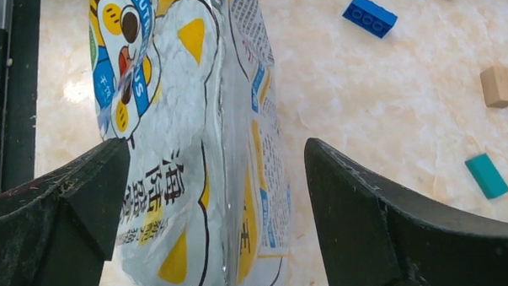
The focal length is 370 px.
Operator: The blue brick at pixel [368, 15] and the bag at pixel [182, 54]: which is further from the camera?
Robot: the blue brick
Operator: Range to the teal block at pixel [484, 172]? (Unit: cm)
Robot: 43.7 centimeters
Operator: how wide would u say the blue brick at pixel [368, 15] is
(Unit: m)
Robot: 0.036 meters
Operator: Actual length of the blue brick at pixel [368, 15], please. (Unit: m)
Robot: 0.062 meters
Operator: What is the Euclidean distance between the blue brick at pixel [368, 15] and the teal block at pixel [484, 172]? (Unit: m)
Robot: 0.241 meters
